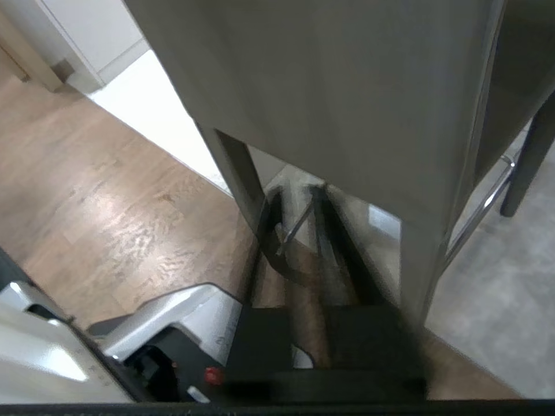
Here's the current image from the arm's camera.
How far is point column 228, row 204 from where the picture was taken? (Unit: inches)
42.8
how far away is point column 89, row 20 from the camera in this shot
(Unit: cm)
144.5
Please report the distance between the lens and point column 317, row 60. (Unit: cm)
25.7
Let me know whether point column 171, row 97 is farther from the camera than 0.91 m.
yes
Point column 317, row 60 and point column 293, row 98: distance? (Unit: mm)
59
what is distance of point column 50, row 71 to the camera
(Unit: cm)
166.6
